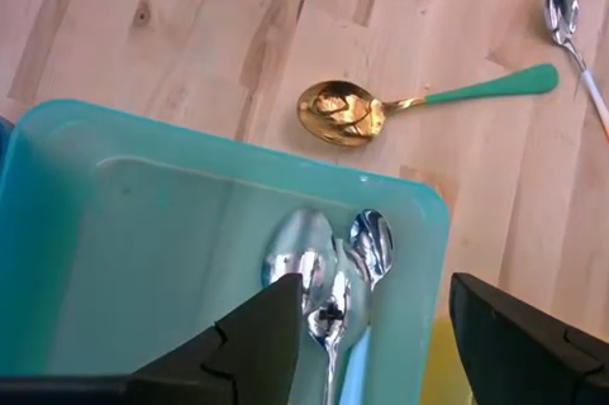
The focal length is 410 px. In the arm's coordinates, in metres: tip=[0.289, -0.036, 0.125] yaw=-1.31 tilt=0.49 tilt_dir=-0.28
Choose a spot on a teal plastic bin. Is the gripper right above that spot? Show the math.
Teal plastic bin: at (124, 214)
Going straight down, the gripper lands at: (300, 265)
Offset right in the picture ~ -0.096 m
Offset up in the picture ~ 0.030 m
Picture right, in the arm's axes = (cos(yaw), sin(yaw)) = (cos(-1.31), sin(-1.31)) = (0.258, -0.966)
Picture up, in the arm's axes = (-sin(yaw), cos(yaw)) = (0.966, 0.258)
Move = offset right * picture right + offset up * picture up = -0.096 * (0.258, -0.966) + 0.030 * (0.966, 0.258) = (0.004, 0.100) m
Goal = tip + move = (0.289, -0.036) + (0.004, 0.100) = (0.293, 0.064) m
Distance to move = sqrt(0.004**2 + 0.100**2) = 0.100 m
Lined up (within 0.02 m)? 0.100 >= 0.02, so no
